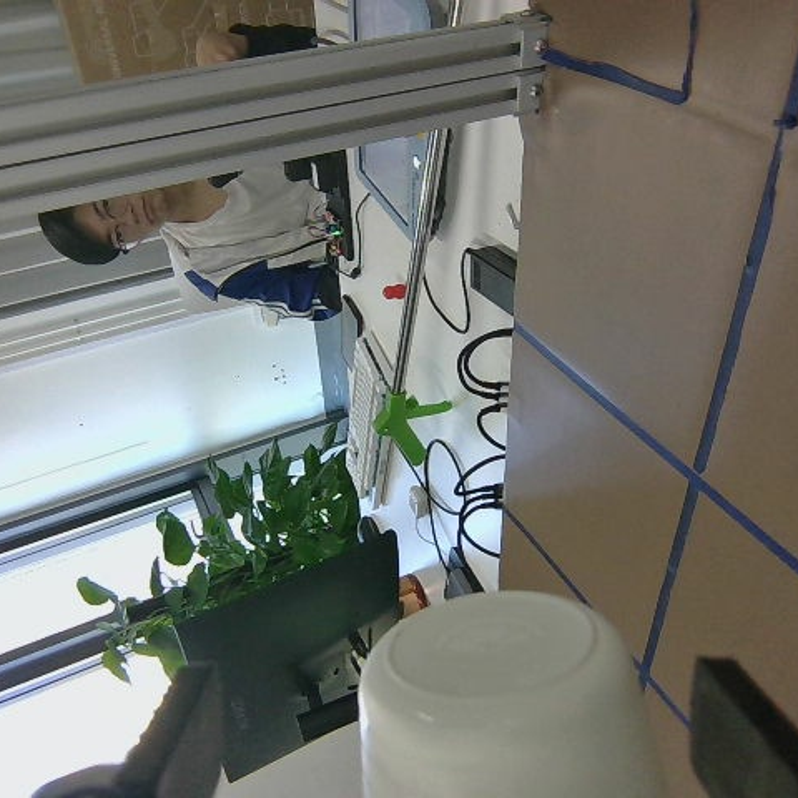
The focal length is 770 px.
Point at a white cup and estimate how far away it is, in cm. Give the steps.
Location: (499, 694)
Edge pixels: (359, 694), (640, 694)
Span in the image = 640 − 359 = 281 px
Actual span ≈ 5.8 cm
Depth = focal length × actual span / span in the image = 770 × 5.8 / 281 = 15.9 cm
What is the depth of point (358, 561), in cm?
106.8
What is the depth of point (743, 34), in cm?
40.9
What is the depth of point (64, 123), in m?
0.442
